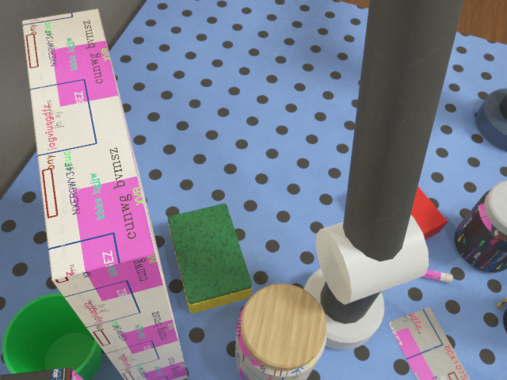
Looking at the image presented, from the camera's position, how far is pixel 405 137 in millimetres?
329

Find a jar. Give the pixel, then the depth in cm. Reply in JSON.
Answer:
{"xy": [280, 334], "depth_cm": 44.5}

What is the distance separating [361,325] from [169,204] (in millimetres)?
271

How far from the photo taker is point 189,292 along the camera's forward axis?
54.4 centimetres

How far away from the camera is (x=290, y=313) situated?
45.5cm

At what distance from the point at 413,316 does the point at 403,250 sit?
189mm

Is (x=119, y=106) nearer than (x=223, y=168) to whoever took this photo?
Yes

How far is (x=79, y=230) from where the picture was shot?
0.28 metres

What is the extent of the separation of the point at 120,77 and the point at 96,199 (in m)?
0.50

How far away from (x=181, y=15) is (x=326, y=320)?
0.55 metres

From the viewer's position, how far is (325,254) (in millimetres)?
451

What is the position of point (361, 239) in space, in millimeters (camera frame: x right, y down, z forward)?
(85, 39, 407)

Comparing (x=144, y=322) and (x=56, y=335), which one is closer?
(x=144, y=322)

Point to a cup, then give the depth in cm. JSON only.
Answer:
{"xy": [50, 339], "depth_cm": 53.4}

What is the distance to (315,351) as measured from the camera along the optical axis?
43.9 cm

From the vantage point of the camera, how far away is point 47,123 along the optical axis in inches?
12.74

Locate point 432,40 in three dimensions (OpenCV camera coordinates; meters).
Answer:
(0.098, -0.082, 0.283)

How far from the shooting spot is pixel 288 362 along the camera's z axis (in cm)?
43.2

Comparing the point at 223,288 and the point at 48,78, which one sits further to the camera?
the point at 223,288
